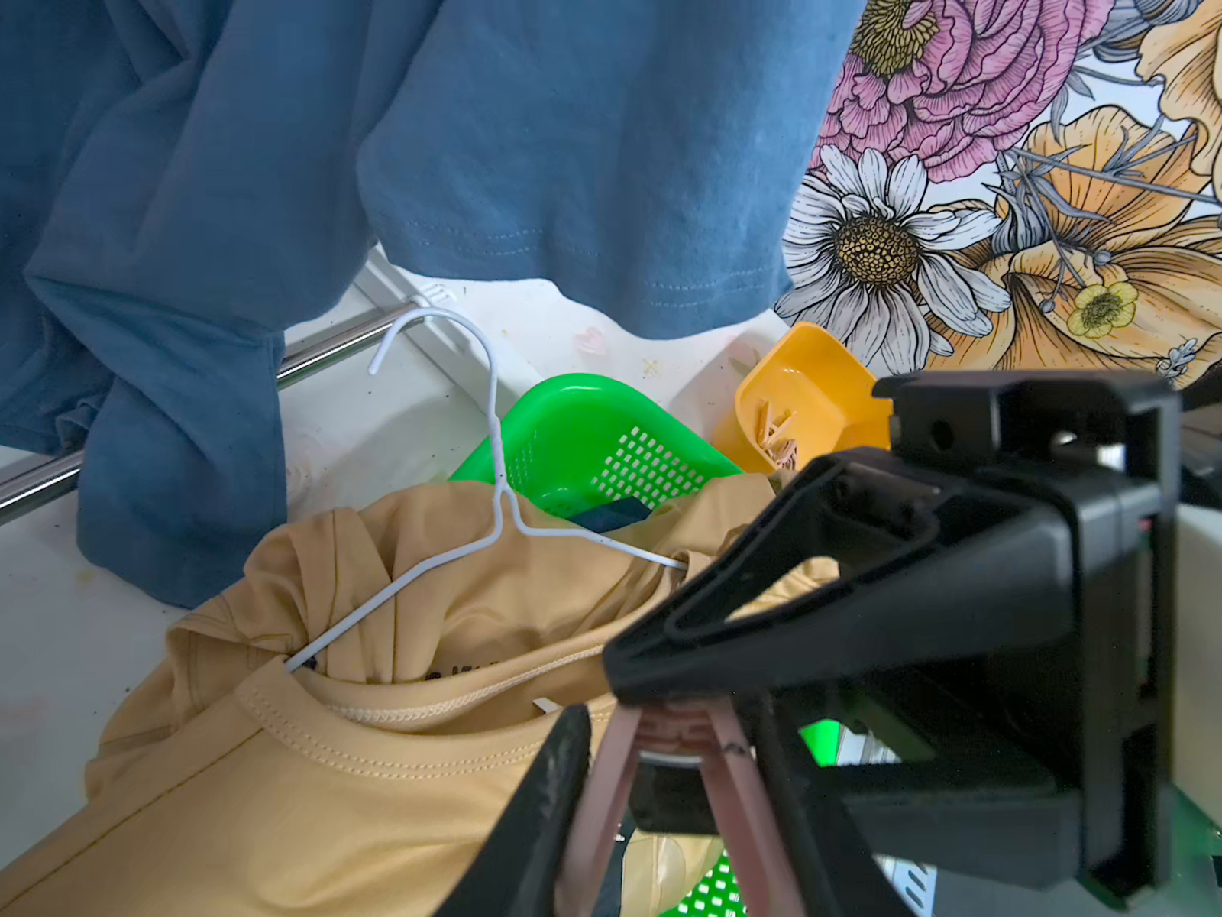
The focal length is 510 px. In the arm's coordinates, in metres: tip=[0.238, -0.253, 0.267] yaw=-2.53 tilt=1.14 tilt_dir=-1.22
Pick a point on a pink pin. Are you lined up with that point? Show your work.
Pink pin: at (606, 785)
Where the gripper would land if lowered vertically: (678, 734)
Gap right in the image ≈ -0.017 m
Gap up in the image ≈ -0.008 m
Image right, in the arm's axes = (cos(yaw), sin(yaw)) = (cos(-2.53), sin(-2.53)) = (-0.819, -0.574)
Image up, in the arm's axes = (-sin(yaw), cos(yaw)) = (0.574, -0.819)
Move = gap right · image right + gap up · image up = -0.017 · (-0.819, -0.574) + (-0.008) · (0.574, -0.819) = (0.009, 0.016) m
Target = tip + move = (0.238, -0.253) + (0.009, 0.016) = (0.247, -0.237) m
Distance to move = √(0.009² + 0.016²) = 0.018 m
Lined up (within 0.02 m)? 0.018 < 0.02, so yes
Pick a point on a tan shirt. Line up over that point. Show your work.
Tan shirt: at (318, 755)
Where the gripper would land if lowered vertically: (678, 734)
Gap right in the image ≈ -0.063 m
Gap up in the image ≈ 0.006 m, ignoring height (the point only appears below the landing spot because of the viewpoint)
Image right, in the arm's axes = (cos(yaw), sin(yaw)) = (cos(-2.53), sin(-2.53)) = (-0.819, -0.574)
Image up, in the arm's axes = (-sin(yaw), cos(yaw)) = (0.574, -0.819)
Move = gap right · image right + gap up · image up = -0.063 · (-0.819, -0.574) + 0.006 · (0.574, -0.819) = (0.055, 0.031) m
Target = tip + move = (0.238, -0.253) + (0.055, 0.031) = (0.293, -0.222) m
Distance to move = √(0.055² + 0.031²) = 0.063 m
Lined up to begin with (within 0.02 m)? 0.063 ≥ 0.02, so no
